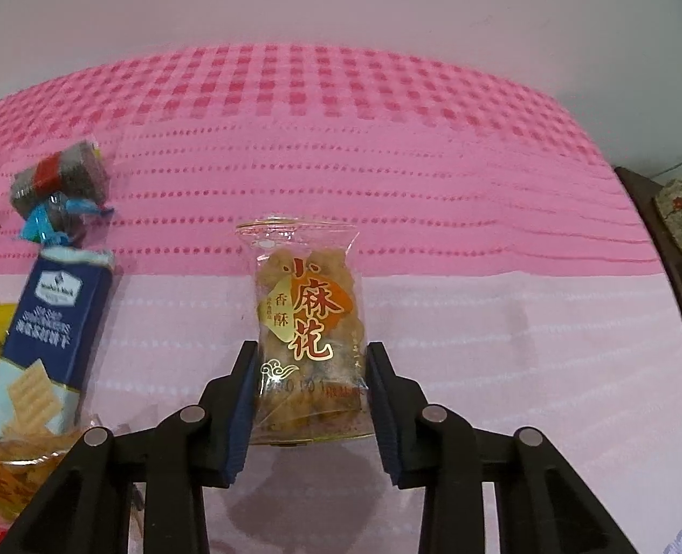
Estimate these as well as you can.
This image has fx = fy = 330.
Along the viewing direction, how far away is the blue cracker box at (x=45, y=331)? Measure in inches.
about 4.1 in
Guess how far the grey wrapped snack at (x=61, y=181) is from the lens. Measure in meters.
about 0.129 m
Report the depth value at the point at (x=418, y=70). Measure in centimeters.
about 28.9 cm
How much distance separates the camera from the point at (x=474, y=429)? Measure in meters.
about 0.072 m
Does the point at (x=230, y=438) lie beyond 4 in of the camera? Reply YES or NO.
NO
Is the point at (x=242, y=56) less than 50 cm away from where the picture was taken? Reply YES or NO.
YES
